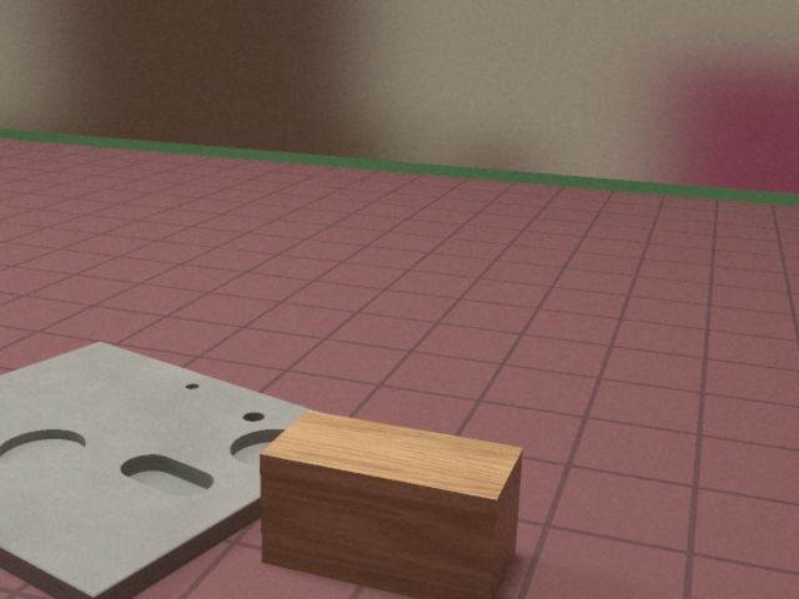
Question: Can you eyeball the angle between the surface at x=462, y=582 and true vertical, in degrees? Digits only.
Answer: 0

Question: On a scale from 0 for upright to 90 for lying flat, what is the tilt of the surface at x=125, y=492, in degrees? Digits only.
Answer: 90

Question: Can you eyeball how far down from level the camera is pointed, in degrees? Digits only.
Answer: 18

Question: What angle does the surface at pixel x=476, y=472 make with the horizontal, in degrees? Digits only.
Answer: 0

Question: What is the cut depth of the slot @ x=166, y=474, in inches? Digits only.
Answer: 0.3

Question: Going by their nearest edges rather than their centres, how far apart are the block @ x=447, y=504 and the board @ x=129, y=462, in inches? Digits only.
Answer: 0.5

